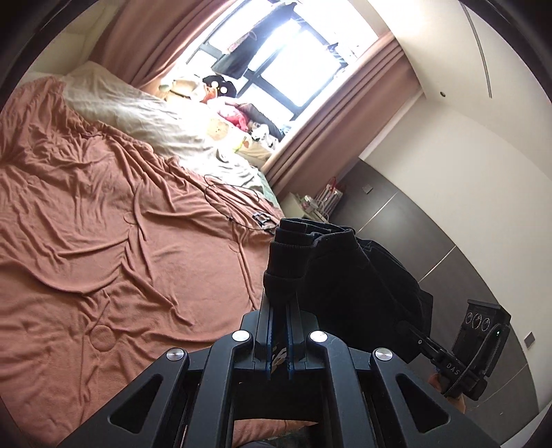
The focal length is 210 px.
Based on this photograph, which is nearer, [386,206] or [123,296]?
[123,296]

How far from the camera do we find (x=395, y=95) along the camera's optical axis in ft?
5.245

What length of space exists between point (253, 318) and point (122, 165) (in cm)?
83.3

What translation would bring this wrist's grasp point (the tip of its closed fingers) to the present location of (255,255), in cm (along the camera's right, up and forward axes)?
(-8.9, -3.0, 74.3)

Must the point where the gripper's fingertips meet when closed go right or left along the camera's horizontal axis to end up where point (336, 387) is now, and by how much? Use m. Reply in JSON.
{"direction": "right", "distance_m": 0.020}

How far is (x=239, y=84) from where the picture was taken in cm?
205.7

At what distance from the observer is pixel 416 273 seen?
144.0 cm

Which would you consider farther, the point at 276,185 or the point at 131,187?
the point at 276,185

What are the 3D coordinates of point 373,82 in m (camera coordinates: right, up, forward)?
(0.910, 1.491, 1.442)

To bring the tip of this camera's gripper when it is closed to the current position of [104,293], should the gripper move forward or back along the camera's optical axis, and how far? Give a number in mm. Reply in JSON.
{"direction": "forward", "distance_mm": 209}

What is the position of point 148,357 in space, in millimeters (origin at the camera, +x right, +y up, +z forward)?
(-258, -237, 323)

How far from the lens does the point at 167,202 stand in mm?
676

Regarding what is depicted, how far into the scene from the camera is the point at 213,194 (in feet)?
2.990

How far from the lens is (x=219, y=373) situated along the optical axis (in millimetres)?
62

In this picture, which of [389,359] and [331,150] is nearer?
[389,359]

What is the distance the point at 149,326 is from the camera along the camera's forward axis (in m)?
0.376

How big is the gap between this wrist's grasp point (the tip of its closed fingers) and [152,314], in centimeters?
41.7

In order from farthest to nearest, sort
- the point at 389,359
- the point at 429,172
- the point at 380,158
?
the point at 380,158 → the point at 429,172 → the point at 389,359

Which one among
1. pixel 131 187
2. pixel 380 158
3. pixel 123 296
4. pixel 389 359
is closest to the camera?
pixel 389 359

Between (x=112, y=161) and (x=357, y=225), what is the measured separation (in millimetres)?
1990

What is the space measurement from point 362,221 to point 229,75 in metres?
1.897

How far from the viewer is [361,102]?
1.598m

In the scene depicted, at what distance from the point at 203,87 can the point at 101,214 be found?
153.1 centimetres

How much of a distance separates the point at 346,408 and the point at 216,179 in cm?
115.9

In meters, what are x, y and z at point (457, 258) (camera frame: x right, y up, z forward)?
(1.405, -0.144, 1.213)

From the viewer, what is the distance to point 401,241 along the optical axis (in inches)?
63.56

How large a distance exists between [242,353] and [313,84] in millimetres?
3133
